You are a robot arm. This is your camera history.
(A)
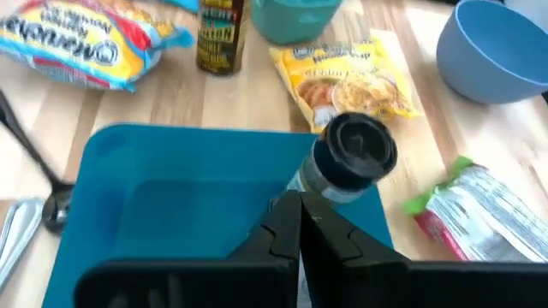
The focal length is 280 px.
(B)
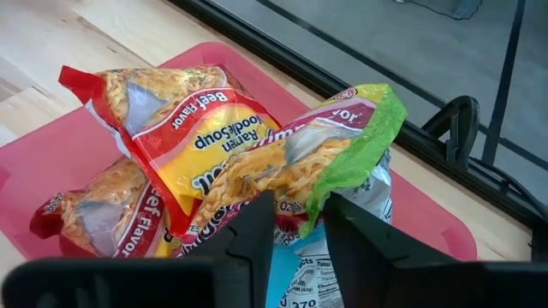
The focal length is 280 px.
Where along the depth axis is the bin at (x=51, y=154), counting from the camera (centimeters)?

17.1 centimeters

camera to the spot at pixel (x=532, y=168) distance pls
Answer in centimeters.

159.6 centimeters

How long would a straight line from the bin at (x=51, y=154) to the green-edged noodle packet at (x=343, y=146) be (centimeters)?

17.6 centimeters

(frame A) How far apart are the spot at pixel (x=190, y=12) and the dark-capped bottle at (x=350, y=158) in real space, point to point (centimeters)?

28.6 centimeters

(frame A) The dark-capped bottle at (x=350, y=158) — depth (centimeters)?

15.0 centimeters

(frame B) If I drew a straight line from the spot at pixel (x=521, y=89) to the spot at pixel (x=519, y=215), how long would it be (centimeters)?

237.7 centimeters

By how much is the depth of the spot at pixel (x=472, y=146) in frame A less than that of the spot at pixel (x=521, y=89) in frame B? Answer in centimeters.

167.5 centimeters

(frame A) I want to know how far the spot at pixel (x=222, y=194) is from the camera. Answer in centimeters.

23.4 centimeters

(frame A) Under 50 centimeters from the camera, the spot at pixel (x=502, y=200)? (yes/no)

yes

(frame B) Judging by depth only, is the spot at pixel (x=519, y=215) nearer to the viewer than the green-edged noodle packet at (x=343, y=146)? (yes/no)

no

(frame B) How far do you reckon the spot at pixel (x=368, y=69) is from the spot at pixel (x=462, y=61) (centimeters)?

83.9 centimeters

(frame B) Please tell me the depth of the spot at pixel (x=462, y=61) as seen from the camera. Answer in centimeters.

205.2 centimeters

